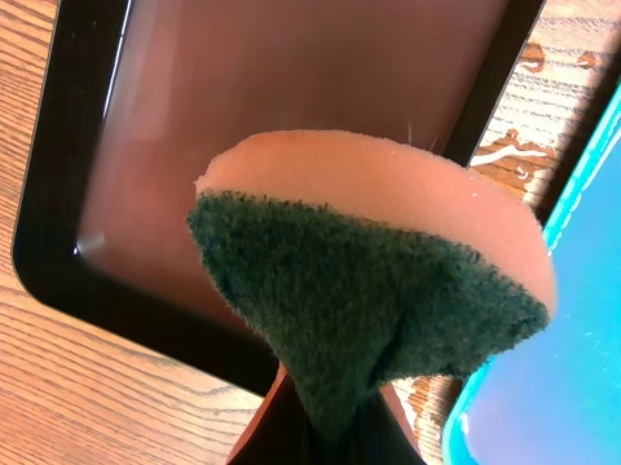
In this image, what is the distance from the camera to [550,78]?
0.19m

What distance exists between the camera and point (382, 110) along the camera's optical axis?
20.9 centimetres

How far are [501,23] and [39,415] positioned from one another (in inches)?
14.27

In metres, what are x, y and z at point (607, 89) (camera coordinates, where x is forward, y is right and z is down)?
(0.191, 0.140, -0.068)

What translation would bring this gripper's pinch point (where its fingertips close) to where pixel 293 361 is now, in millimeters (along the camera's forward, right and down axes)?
(-25, -6, -13)

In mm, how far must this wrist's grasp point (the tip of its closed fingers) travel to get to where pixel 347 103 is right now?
153

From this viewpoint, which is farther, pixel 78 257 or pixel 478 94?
pixel 78 257

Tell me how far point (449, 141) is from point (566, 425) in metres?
0.17

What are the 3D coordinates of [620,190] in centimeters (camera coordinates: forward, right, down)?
(19.8, 15.2, -2.1)

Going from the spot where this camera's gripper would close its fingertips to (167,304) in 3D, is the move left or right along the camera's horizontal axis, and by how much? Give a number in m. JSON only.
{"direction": "left", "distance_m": 0.085}

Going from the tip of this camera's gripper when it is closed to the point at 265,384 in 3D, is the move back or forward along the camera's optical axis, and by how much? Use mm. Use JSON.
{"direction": "forward", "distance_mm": 120}

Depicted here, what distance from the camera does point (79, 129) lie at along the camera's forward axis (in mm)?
224

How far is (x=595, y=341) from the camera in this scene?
21.5 cm

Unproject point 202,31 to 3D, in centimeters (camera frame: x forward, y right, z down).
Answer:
(21.5, -5.5, -10.2)

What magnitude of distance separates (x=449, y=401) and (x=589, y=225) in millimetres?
121

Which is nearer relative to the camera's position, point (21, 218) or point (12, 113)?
point (21, 218)

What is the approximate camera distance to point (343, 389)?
0.225 ft

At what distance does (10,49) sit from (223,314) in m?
0.19

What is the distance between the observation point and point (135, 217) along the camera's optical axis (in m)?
0.24

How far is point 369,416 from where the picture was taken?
71 millimetres

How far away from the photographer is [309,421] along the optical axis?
7.3 cm

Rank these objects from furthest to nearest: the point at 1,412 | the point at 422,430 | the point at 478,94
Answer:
the point at 1,412 > the point at 422,430 > the point at 478,94

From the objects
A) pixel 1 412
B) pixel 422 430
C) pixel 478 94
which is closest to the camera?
pixel 478 94

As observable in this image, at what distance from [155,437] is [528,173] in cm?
27.4

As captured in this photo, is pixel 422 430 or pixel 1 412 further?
pixel 1 412

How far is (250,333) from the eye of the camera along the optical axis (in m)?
0.24
